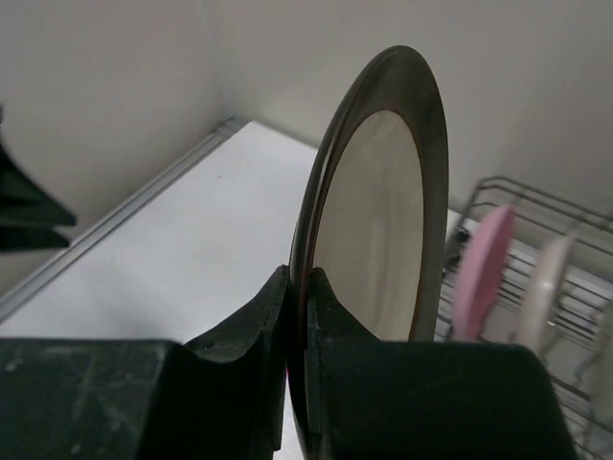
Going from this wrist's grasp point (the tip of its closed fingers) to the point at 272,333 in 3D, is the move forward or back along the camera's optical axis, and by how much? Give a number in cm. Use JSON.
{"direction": "back", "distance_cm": 6.5}

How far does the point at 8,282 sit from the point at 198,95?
528mm

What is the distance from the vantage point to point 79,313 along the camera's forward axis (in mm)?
629

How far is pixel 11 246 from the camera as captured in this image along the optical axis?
0.401 metres

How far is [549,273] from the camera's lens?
419 millimetres

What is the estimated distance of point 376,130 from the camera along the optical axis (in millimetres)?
195

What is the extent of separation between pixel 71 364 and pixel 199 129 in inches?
37.22

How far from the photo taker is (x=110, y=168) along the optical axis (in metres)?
0.763

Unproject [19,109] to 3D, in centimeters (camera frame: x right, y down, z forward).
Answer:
(-46.7, -18.6, 58.8)

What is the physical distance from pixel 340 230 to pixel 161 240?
61.4 cm

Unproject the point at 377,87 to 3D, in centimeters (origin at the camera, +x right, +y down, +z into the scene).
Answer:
(2.9, -6.4, 17.1)

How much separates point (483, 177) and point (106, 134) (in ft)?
2.317

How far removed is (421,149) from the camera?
24.3 centimetres

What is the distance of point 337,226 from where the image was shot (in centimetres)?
18.0

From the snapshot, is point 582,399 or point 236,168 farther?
point 236,168

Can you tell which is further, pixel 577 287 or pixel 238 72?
pixel 238 72

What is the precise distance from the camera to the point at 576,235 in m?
0.587

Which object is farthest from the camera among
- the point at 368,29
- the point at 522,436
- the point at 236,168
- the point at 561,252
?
the point at 236,168

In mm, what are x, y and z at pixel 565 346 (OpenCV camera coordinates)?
(386, 183, 572)

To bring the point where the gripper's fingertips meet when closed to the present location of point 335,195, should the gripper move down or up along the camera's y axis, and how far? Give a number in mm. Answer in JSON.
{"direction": "up", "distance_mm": 34}

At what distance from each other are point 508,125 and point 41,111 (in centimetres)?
74.2

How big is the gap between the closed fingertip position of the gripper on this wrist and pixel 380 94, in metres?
0.095

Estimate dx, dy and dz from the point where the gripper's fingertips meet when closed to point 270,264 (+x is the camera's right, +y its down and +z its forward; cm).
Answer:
(-7.4, 4.7, 52.8)

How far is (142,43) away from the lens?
695 mm

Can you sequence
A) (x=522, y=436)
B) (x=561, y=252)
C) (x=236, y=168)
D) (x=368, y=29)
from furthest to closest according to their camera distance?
(x=236, y=168) > (x=368, y=29) > (x=561, y=252) > (x=522, y=436)

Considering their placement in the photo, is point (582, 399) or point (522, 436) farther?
point (582, 399)

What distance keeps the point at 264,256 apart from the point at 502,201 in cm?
42.7
